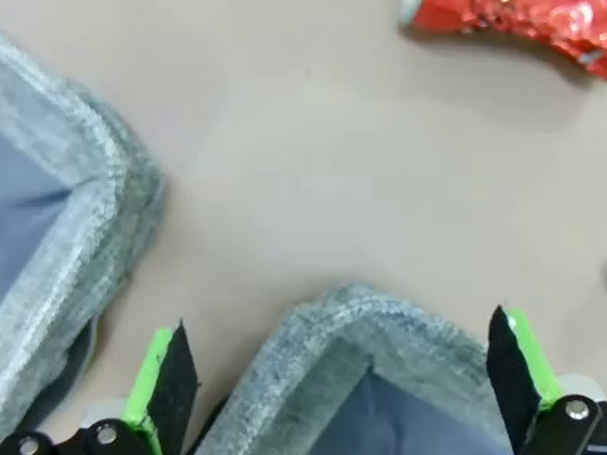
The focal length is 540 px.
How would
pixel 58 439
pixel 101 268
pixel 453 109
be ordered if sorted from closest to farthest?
pixel 101 268 < pixel 58 439 < pixel 453 109

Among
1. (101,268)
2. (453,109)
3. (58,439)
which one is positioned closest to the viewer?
(101,268)

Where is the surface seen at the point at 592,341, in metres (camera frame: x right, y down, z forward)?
(0.158, 0.065, 0.265)

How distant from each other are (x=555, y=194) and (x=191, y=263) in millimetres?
191

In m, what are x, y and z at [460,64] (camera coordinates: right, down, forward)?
(0.083, -0.085, 0.268)

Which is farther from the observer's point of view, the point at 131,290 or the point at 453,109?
the point at 453,109

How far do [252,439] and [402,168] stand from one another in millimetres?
147

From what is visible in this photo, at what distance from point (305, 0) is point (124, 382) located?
0.210m

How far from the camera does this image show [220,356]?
0.809ft

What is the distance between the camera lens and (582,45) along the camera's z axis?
23.7 cm

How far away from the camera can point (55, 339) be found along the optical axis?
182 mm

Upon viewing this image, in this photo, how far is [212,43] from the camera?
257 mm

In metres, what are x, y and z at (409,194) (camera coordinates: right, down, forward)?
(0.052, -0.016, 0.261)

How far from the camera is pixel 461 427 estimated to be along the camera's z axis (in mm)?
247

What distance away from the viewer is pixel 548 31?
23.5cm

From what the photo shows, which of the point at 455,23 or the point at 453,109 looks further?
the point at 453,109

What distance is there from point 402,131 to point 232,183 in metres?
0.087

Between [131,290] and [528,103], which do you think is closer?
[131,290]

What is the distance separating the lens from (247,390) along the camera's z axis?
19.1 cm

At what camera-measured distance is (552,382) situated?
4.26 inches

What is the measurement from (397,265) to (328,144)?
6.7 centimetres

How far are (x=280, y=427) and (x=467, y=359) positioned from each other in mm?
92

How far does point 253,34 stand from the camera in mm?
259
